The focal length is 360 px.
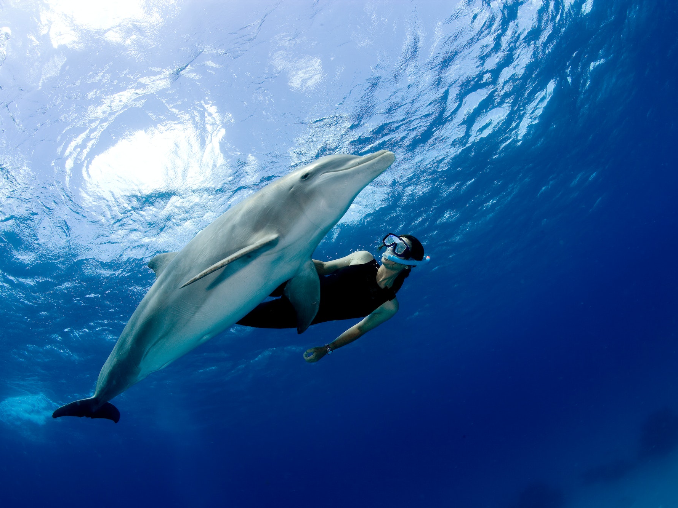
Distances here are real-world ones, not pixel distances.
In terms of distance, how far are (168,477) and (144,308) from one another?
3162 inches

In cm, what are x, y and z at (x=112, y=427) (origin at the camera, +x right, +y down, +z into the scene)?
(-2171, 1674, 3541)

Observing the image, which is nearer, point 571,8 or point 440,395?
point 571,8

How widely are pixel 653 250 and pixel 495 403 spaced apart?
4365cm

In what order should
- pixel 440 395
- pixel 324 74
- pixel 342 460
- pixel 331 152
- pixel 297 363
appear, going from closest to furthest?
pixel 324 74 < pixel 331 152 < pixel 297 363 < pixel 440 395 < pixel 342 460

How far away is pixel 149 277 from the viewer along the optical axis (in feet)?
44.7

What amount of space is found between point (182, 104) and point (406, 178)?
705cm

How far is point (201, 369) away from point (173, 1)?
2054cm

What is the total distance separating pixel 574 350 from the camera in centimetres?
4707

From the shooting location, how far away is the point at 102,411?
3572 mm

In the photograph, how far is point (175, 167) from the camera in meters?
9.53

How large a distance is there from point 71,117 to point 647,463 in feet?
143

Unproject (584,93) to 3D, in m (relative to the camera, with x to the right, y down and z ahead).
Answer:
(8.50, -5.55, 12.08)

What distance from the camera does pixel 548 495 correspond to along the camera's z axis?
25744 mm

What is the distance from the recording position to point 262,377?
26.2 m

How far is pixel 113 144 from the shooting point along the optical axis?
8.81 m

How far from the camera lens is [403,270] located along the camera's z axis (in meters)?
3.43

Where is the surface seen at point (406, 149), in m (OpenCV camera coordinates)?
(2.11, -3.23, 10.99)

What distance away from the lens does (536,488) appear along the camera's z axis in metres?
26.1

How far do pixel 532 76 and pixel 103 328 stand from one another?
64.6 ft

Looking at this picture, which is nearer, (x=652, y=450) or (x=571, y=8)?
(x=571, y=8)

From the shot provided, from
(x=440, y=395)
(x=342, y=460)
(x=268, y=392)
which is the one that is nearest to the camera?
(x=268, y=392)

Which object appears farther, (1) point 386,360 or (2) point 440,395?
(2) point 440,395
